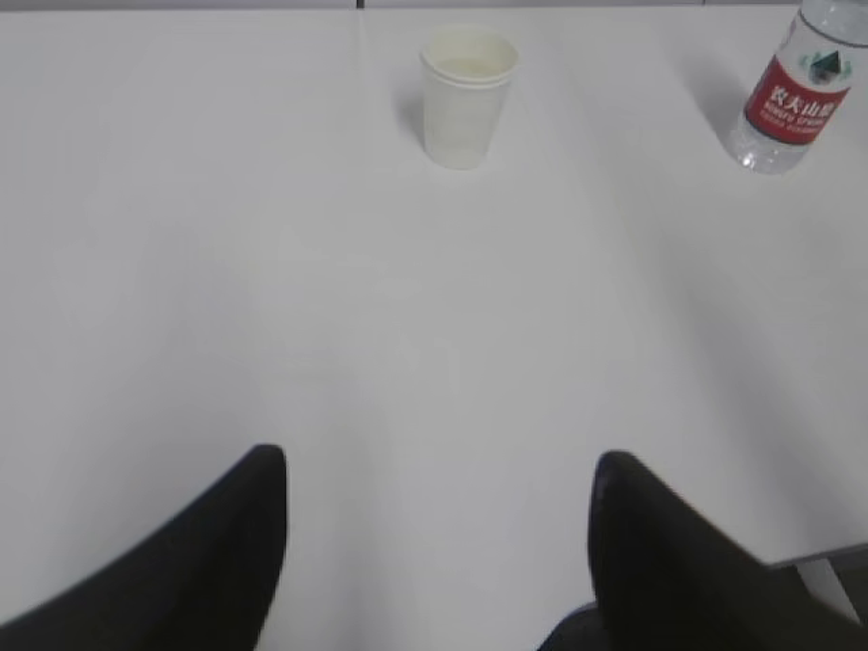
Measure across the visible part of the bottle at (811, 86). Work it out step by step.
Physical span ≈ 6.1 cm
Edge pixels: (769, 62), (842, 104)
Apparent span = sqrt((842 - 769)^2 + (104 - 62)^2) = 84 px
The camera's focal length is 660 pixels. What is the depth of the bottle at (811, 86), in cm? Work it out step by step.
Distance from the camera = focal length * physical span / apparent span = 660 * 6.1 / 84 = 47.9 cm
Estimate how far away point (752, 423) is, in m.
0.41
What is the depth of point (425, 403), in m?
0.39
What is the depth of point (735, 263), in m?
0.49
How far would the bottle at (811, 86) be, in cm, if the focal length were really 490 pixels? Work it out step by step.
Distance from the camera = focal length * physical span / apparent span = 490 * 6.1 / 84 = 35.6 cm
